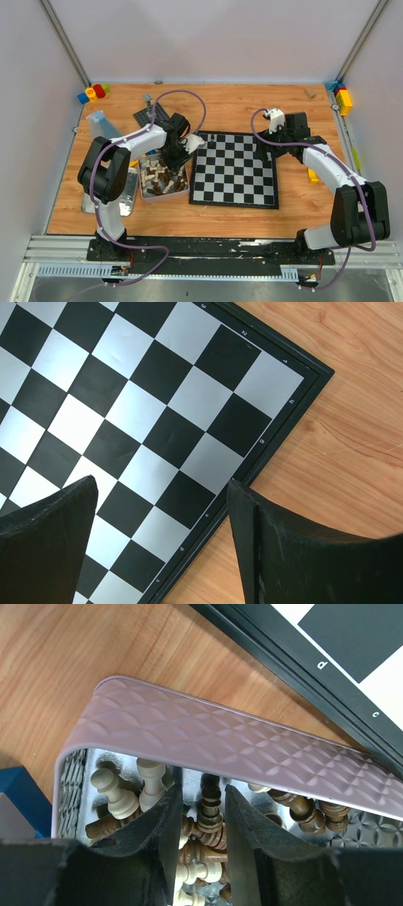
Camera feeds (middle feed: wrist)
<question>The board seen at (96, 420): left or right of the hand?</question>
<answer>left</answer>
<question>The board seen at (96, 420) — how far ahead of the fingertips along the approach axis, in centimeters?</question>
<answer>7.3</answer>
